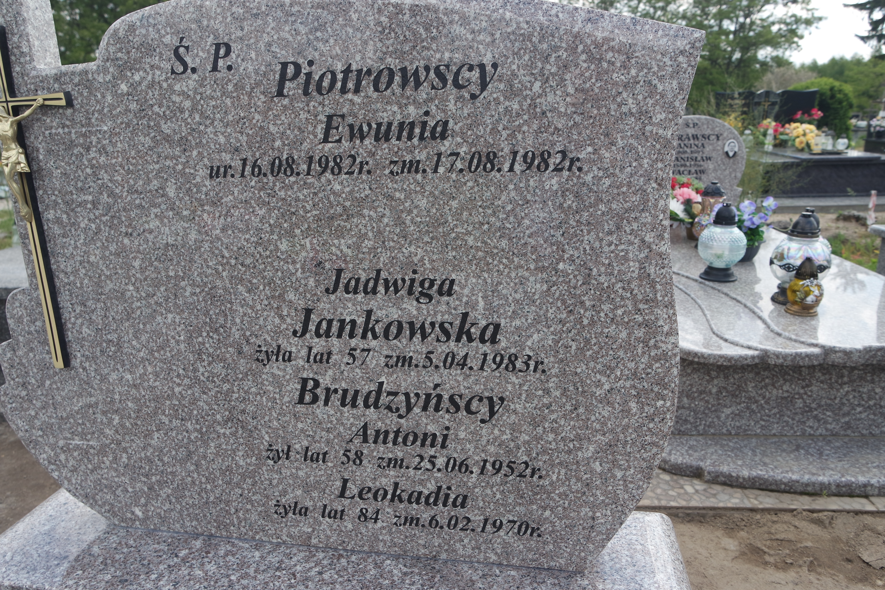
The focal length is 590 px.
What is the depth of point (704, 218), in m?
2.71
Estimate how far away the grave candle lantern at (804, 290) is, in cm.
195.5
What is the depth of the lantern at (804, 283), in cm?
195.5
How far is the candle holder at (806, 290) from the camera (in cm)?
195.5
